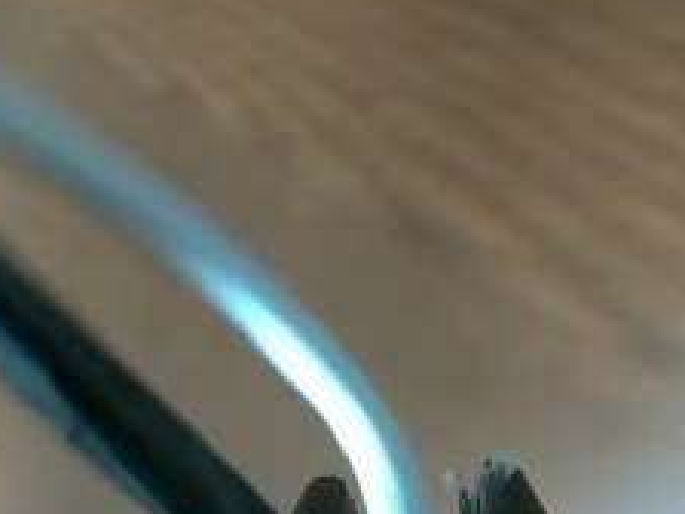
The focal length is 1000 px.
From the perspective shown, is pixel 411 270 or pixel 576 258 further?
pixel 411 270

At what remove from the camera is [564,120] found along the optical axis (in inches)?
10.65

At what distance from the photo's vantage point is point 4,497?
45.1 cm

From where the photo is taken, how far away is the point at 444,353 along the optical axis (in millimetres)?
291

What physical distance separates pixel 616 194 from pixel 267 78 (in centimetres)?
14.7

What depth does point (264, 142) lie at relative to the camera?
1.161 feet

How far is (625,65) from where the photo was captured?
25.9 cm

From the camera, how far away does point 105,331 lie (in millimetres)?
409

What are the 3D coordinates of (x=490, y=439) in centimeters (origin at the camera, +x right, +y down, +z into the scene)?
(4.2, 5.1, 27.9)

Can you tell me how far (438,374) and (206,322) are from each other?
107 millimetres

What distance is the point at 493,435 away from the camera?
278 millimetres

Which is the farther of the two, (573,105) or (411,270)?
(411,270)

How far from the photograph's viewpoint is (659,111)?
0.251m

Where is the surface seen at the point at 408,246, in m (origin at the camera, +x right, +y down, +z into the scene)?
(0.021, -0.004, 0.305)

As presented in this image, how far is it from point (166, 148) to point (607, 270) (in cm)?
20.0

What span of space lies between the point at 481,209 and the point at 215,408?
130mm

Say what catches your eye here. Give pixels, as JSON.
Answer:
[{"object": "white cable", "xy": [200, 264]}]
